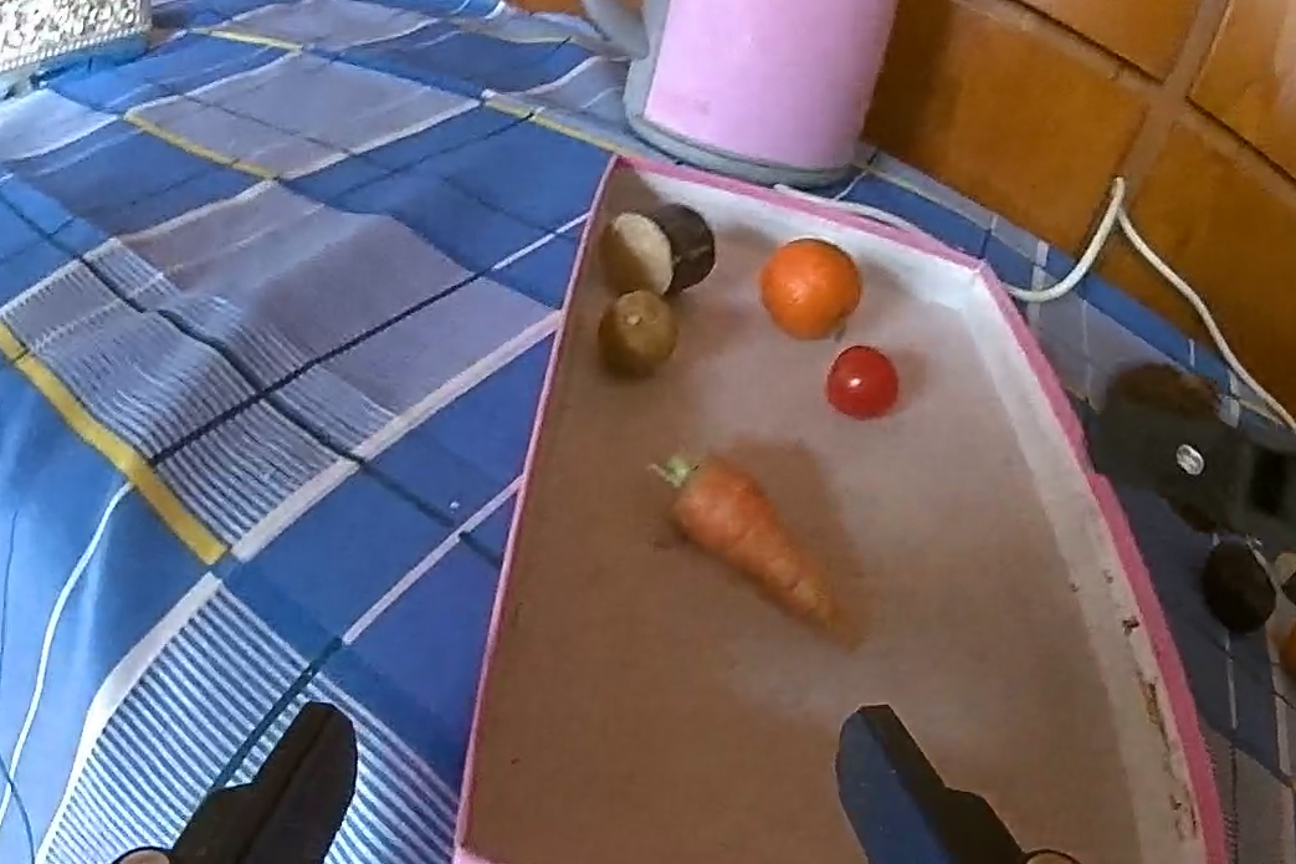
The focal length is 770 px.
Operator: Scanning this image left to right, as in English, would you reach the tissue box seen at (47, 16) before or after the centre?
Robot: Before
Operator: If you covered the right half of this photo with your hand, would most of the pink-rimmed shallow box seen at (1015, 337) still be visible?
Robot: No
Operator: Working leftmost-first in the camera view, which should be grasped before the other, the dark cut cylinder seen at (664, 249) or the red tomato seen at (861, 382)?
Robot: The dark cut cylinder
